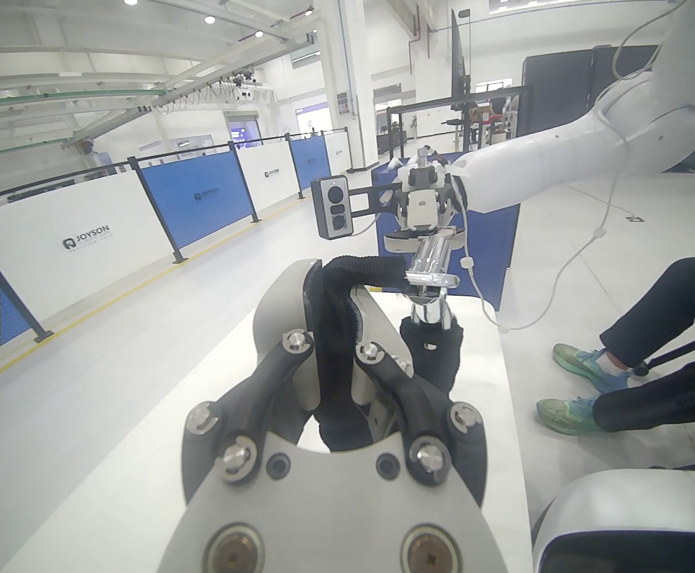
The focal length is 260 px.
> How far does the camera sit from the black-sleeved lock at pixel [380, 270], in centimeters?
12
> Which is further into the scene, the surface at [80, 155] or the surface at [275, 298]?
surface at [80, 155]
> 200 cm — is the surface at [392, 5] closer than that to the camera? Write 1 for yes and 0 for no.
0
> What's the distance between the surface at [99, 59] and the surface at [80, 155], in centimeters?
169
> Who's closer to the camera, the surface at [490, 517] or the surface at [528, 68]?
surface at [490, 517]
